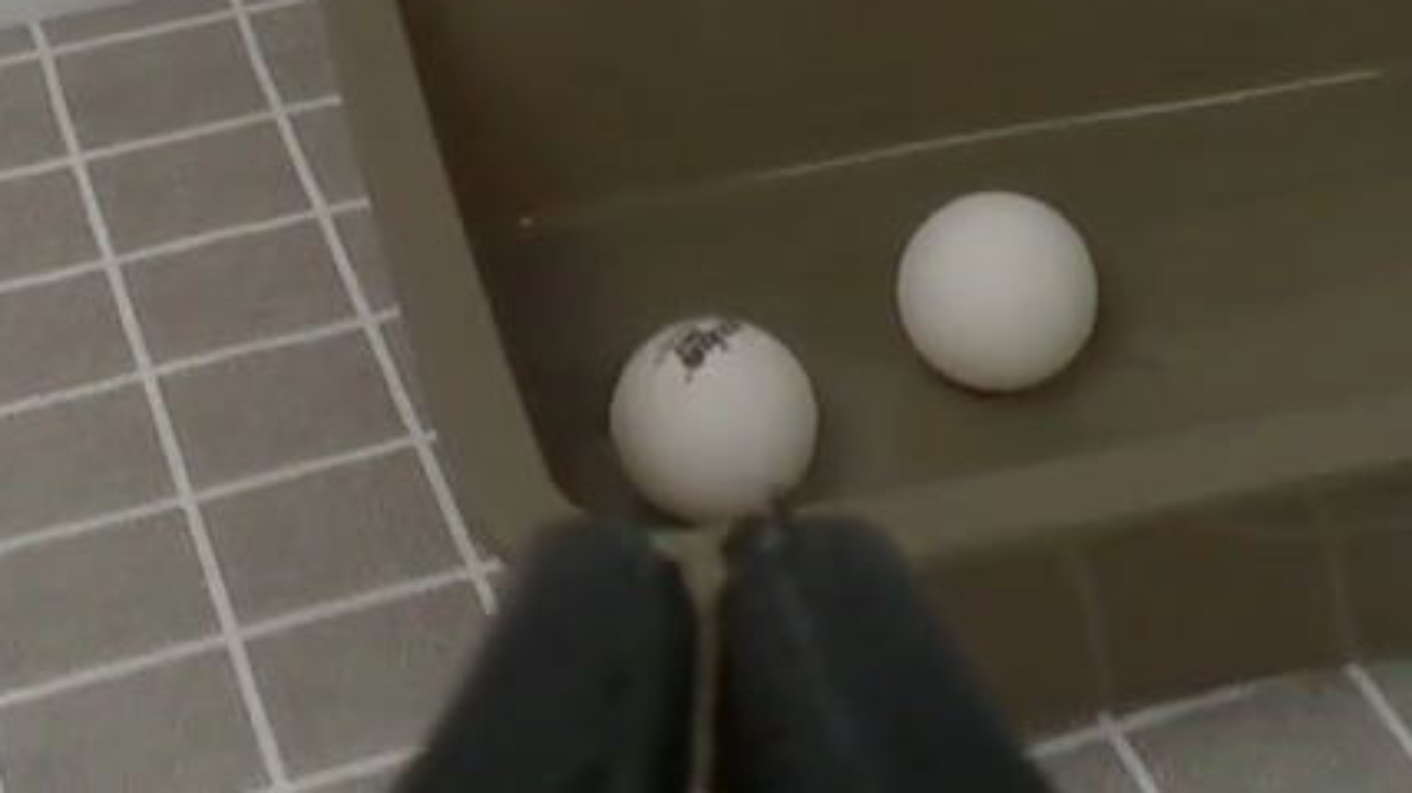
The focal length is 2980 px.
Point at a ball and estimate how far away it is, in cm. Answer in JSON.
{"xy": [996, 262], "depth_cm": 60.5}
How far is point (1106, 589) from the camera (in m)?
0.501
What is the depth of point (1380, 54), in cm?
70.3
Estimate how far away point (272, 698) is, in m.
0.551
